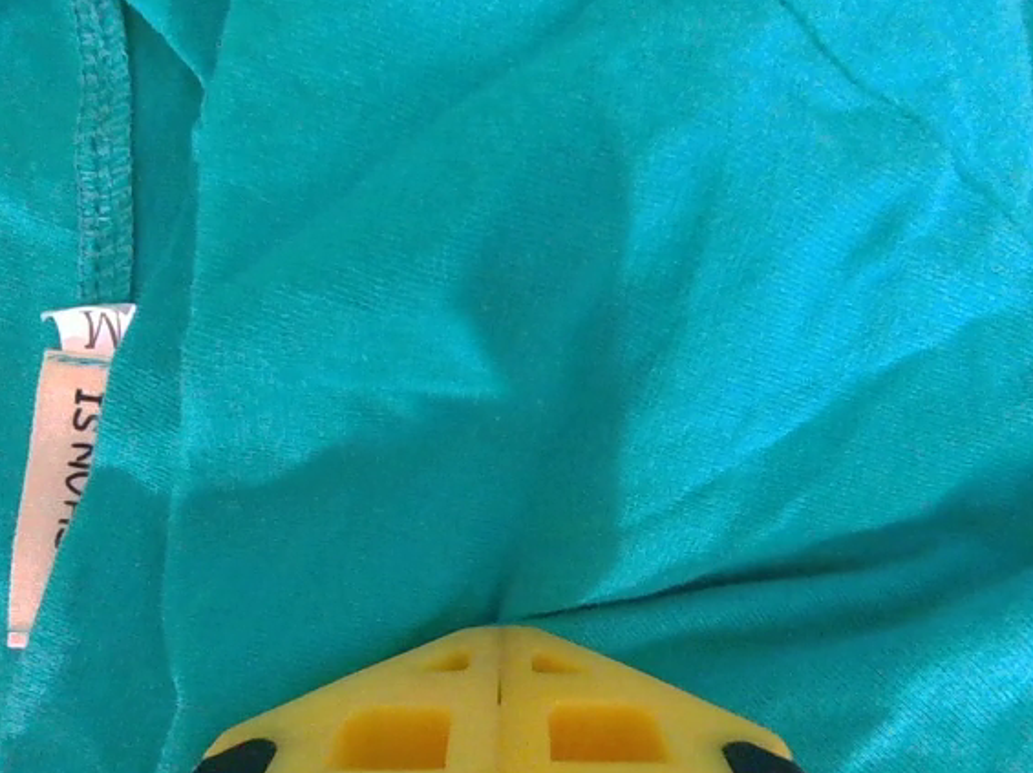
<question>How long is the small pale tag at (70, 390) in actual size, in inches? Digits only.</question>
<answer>1.5</answer>
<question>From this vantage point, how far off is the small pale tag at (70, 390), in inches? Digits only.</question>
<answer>3.5</answer>
